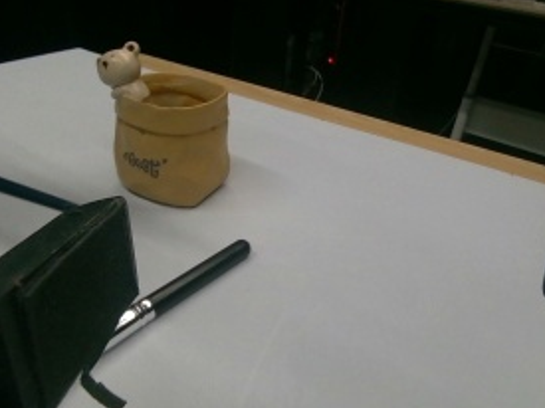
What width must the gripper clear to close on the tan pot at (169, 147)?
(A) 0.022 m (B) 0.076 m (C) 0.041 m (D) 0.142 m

(B) 0.076 m

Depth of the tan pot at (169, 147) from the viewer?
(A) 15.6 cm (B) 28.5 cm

(B) 28.5 cm

